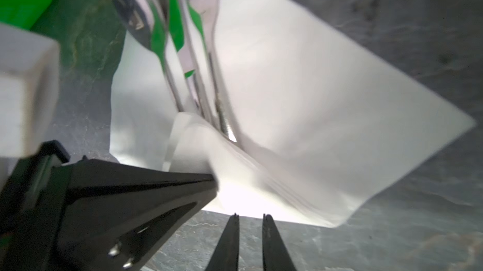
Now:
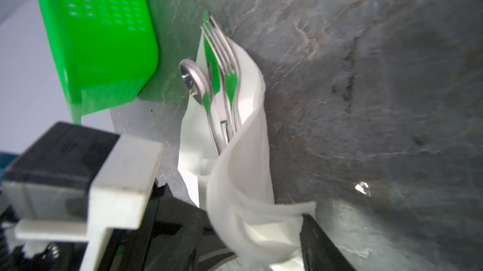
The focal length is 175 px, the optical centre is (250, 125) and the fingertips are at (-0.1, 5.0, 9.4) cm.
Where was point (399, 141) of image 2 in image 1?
[423, 62]
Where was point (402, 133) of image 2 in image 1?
[428, 52]
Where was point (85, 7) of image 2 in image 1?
out of view
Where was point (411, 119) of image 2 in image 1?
[440, 35]
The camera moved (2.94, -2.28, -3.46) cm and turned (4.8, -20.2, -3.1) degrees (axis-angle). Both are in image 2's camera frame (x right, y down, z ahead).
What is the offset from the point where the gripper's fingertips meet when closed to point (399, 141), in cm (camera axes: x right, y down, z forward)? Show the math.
Match in image 1: (423, 62)
Lens distortion: small
Without the rotation = (423, 62) rotated by (-4.8, 20.2, 3.1) degrees = (616, 60)
Disparity in x = 616 - 399 = 217 px
Pixels from centre = 616 - 250 = 366 px
Depth = (focal length * move right - pixels from centre * move ahead) / disparity = (175 * 2.94 - 366 * (-3.46)) / 217 = (514.5 - (-1266.36)) / 217 = 1780.86 / 217 = 8.2 cm
Right of the camera = (x - centre x) * depth / focal length = (399 - 250) * 8.2 / 175 = 7.0 cm
Down from the camera = (y - centre y) * depth / focal length = (141 - 125) * 8.2 / 175 = 0.7 cm
From the fingertips = (right, down, depth) - fingertips = (7.0, 0.7, 8.2) - (-0.1, 5.0, 9.4) = (7.1, -4.3, -1.2) cm
Would closing now pinch that exact spot? no
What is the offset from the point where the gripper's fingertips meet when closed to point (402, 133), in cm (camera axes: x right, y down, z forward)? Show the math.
Match in image 1: (428, 52)
Lens distortion: small
Without the rotation = (428, 52) rotated by (-4.8, 20.2, 3.1) degrees = (628, 44)
Disparity in x = 628 - 402 = 226 px
Pixels from centre = 628 - 250 = 378 px
Depth = (focal length * move right - pixels from centre * move ahead) / disparity = (175 * 2.94 - 378 * (-3.46)) / 226 = (514.5 - (-1307.88)) / 226 = 1822.38 / 226 = 8.1 cm
Right of the camera = (x - centre x) * depth / focal length = (402 - 250) * 8.1 / 175 = 7.0 cm
Down from the camera = (y - centre y) * depth / focal length = (133 - 125) * 8.1 / 175 = 0.4 cm
From the fingertips = (right, down, depth) - fingertips = (7.0, 0.4, 8.1) - (-0.1, 5.0, 9.4) = (7.1, -4.6, -1.3) cm
Would closing now pinch that exact spot? no
